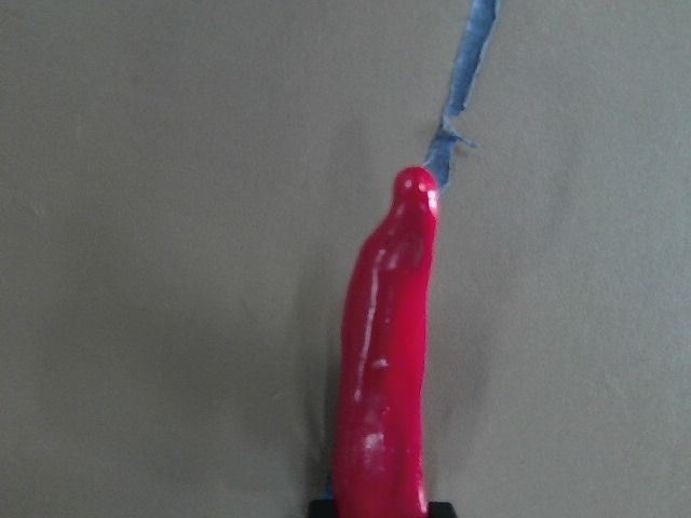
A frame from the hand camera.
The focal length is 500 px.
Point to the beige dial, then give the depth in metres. No beige dial visible
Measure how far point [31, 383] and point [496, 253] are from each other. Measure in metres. 0.151 meters
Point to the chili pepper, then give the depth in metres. [389, 356], 0.142 meters
